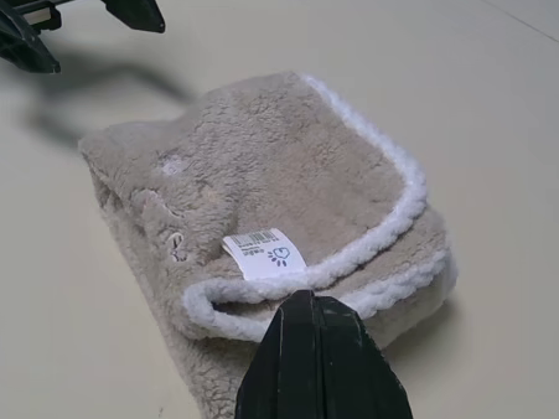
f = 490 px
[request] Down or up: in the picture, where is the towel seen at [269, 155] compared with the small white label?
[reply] up
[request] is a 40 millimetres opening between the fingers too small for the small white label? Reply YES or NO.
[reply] NO
